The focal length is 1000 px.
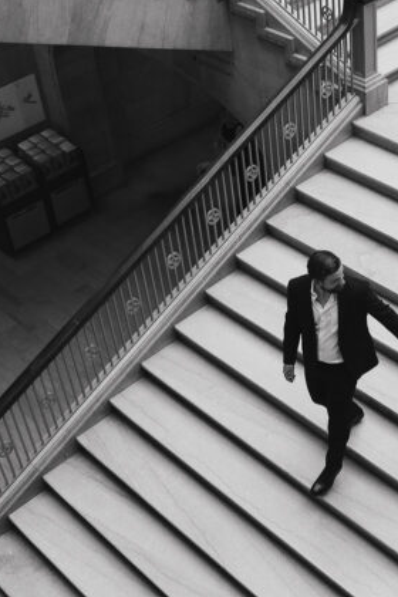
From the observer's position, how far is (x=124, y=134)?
15310mm

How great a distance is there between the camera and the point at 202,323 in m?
8.74

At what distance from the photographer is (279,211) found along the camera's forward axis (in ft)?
30.0

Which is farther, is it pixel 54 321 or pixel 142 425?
pixel 54 321

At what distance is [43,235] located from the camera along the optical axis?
14168mm

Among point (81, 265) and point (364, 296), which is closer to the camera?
point (364, 296)

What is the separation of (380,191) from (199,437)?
273 centimetres

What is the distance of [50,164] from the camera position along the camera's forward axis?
1382 cm

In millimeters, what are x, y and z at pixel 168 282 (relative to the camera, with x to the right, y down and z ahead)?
(-258, -141, 8775)

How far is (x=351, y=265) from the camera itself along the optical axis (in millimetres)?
8371

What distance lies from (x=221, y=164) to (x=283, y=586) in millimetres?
3453

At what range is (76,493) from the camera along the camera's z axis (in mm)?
8185

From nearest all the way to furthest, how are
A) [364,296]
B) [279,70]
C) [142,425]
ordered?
1. [364,296]
2. [142,425]
3. [279,70]

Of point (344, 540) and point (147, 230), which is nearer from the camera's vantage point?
point (344, 540)

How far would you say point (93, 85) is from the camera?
1446 cm

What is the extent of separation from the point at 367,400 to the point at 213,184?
91.4 inches

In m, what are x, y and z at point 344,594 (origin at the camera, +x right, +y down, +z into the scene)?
(1.00, 2.03, 6.78)

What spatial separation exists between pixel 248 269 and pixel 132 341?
47.3 inches

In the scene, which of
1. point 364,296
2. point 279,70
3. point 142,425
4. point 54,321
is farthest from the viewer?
point 54,321

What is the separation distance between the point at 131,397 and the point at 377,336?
215 cm

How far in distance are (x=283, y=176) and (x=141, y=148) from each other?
6900 millimetres

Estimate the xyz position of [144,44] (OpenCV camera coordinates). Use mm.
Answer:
(-534, -2523, 10110)

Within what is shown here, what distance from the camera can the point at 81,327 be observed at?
318 inches
